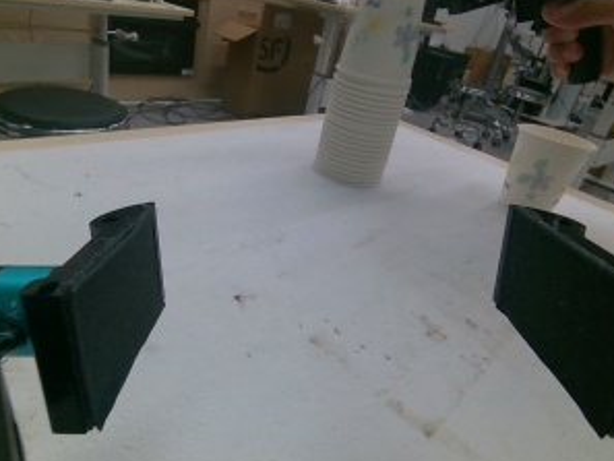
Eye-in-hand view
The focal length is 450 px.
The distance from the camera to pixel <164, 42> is 104.8 inches.
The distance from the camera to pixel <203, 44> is 111.4 inches.
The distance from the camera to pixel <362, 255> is 13.0 inches.
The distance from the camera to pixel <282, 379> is 8.4 inches.
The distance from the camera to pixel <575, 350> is 3.2 inches.
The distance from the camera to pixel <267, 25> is 100.3 inches.
